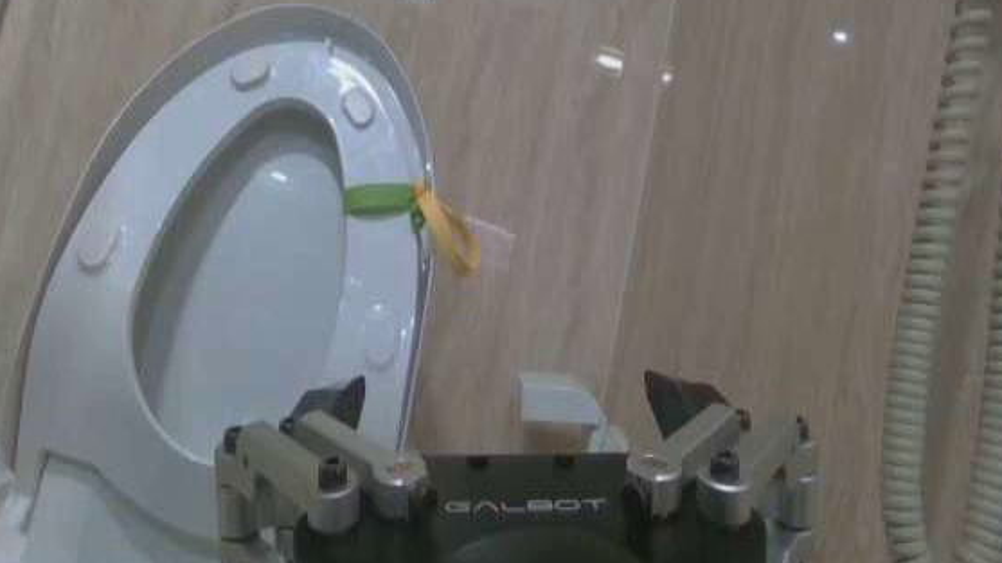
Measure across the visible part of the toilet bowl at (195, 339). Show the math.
Real size ≈ 36.0 cm
Endpoints: (39, 295), (408, 399)
Apparent size = √((408 - 39)² + (399 - 295)²) = 383 px
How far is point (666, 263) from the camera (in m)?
0.765
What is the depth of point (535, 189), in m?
0.935
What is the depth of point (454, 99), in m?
0.950
